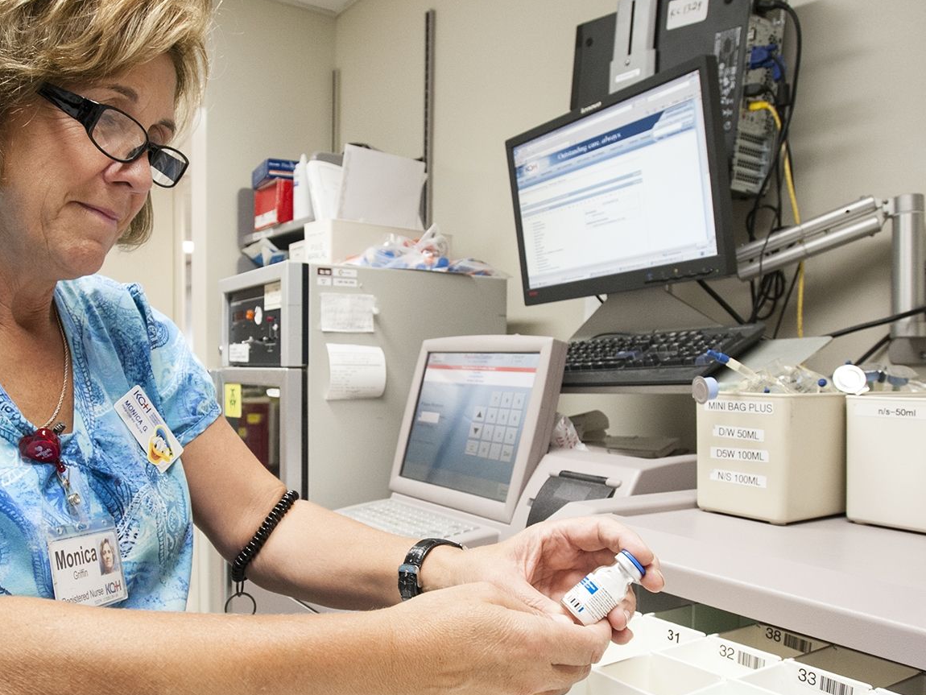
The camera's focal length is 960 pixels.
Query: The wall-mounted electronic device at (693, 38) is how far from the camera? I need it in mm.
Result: Roughly 1554 mm.
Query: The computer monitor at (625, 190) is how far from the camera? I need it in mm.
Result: Roughly 1572 mm.
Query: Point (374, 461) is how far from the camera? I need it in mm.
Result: Roughly 1946 mm.
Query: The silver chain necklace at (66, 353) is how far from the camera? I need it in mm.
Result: Roughly 991 mm.
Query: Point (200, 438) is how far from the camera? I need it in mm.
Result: Roughly 1106 mm.
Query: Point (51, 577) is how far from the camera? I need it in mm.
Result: Roughly 863 mm.
